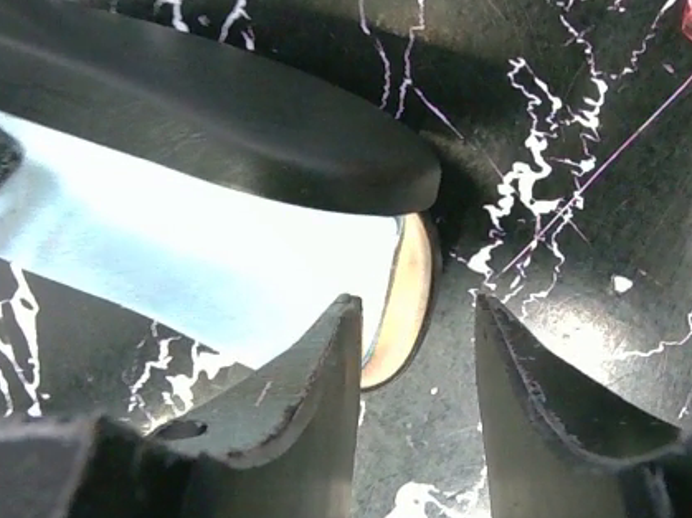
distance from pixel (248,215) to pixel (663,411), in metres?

Approx. 0.125m

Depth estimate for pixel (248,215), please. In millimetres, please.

Approx. 184mm

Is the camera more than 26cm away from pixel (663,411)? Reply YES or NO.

NO

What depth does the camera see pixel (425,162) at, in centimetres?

Approx. 13.9cm

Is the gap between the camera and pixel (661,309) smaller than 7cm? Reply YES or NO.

NO

